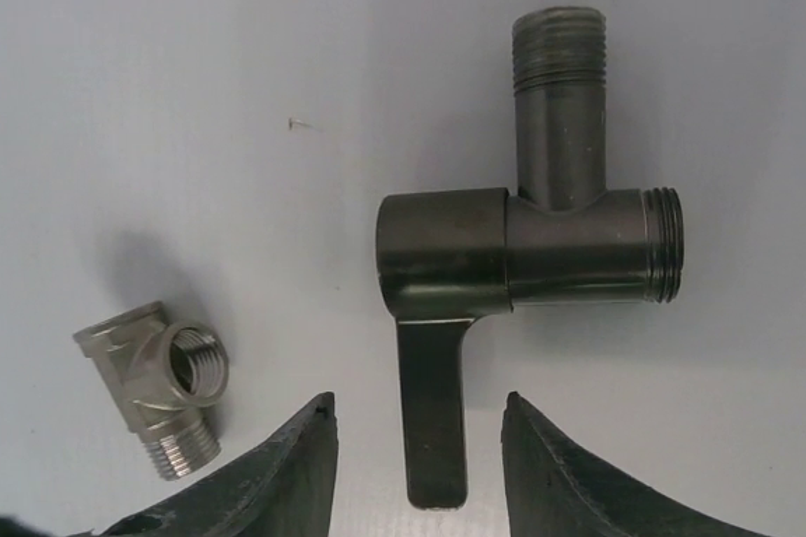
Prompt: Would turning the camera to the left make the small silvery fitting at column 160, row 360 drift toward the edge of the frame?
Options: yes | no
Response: no

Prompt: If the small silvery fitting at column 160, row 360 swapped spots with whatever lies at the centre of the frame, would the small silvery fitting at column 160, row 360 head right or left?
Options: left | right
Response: right

